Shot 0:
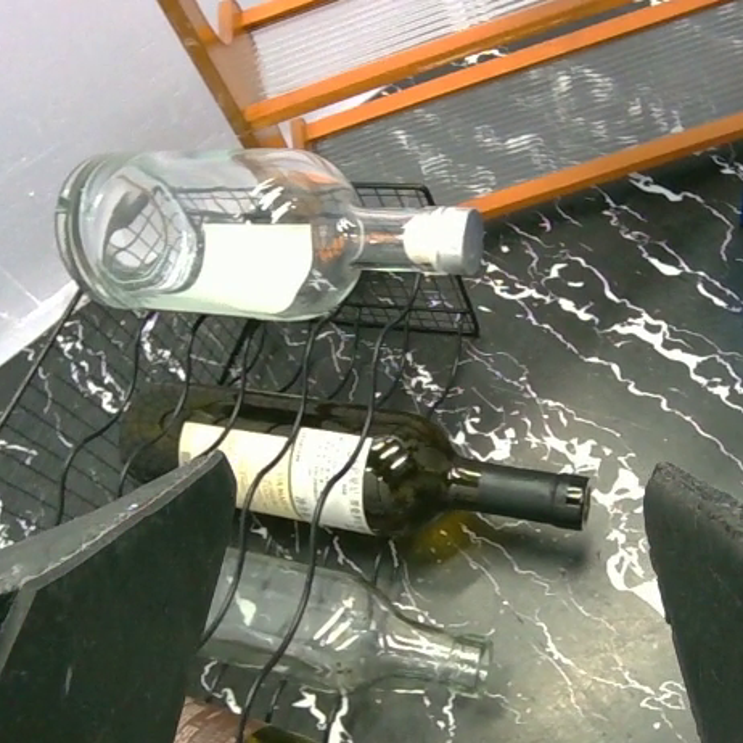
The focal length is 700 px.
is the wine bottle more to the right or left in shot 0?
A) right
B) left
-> B
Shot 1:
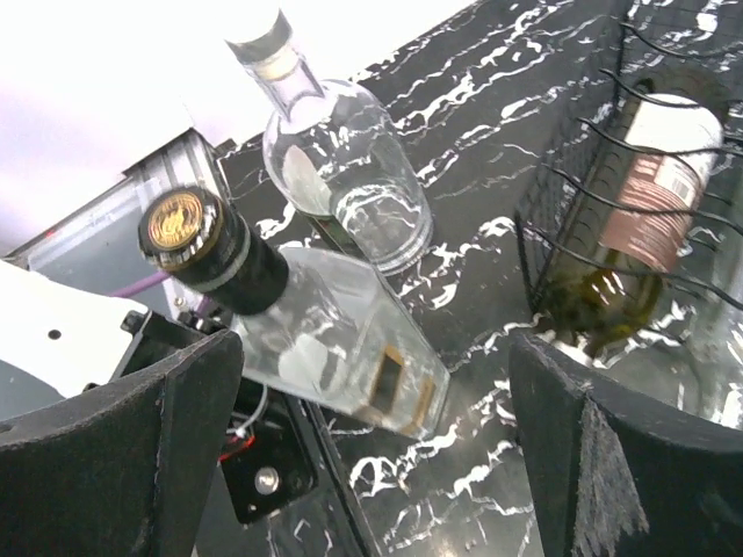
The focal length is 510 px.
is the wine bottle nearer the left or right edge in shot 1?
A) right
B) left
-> A
